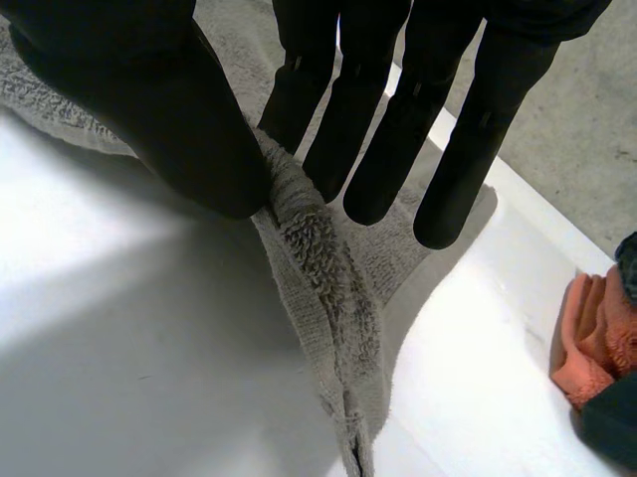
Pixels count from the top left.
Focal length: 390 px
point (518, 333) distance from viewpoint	0.259 metres.
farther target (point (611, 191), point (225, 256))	Point (611, 191).
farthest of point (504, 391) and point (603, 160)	Point (603, 160).
